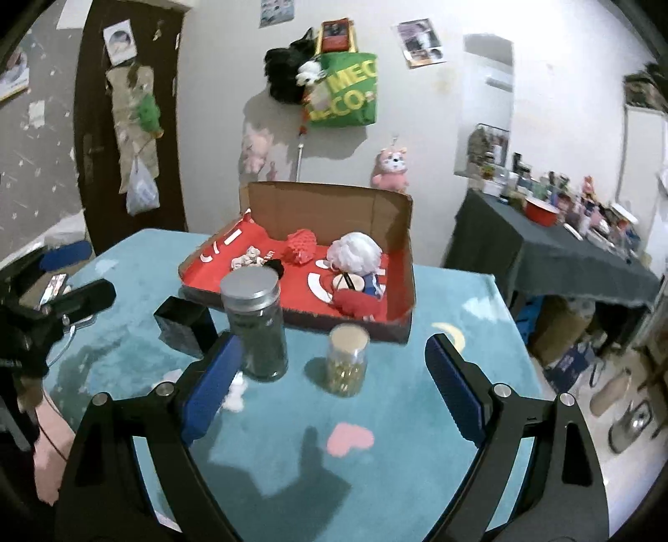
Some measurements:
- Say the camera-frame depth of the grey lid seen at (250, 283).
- approx. 22.4 cm
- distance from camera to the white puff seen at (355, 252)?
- approx. 44.0 cm
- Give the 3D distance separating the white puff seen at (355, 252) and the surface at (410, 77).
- approx. 110.1 cm
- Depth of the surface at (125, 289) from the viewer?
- approx. 38.6 cm
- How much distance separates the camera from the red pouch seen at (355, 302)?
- approx. 35.8 cm
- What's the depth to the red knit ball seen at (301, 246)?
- approx. 46.7 cm
